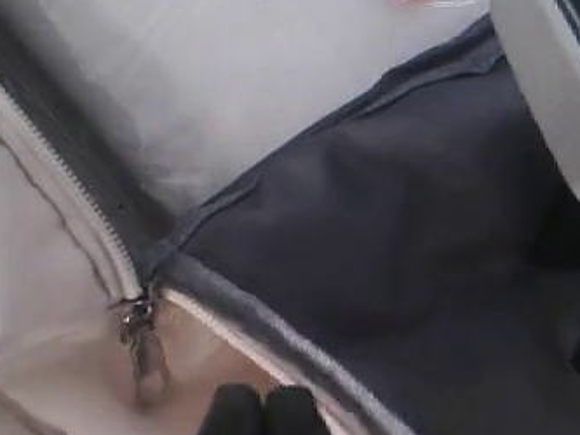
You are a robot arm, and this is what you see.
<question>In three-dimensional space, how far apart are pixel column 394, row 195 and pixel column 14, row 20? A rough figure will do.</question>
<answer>17 centimetres</answer>
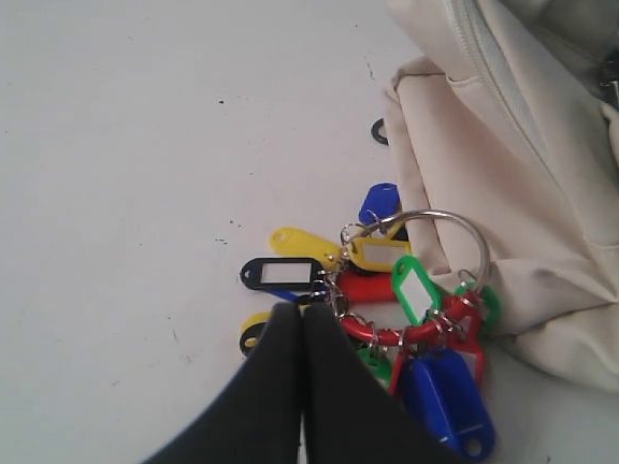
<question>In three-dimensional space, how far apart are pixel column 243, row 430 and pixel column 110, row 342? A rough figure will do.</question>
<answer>23 centimetres</answer>
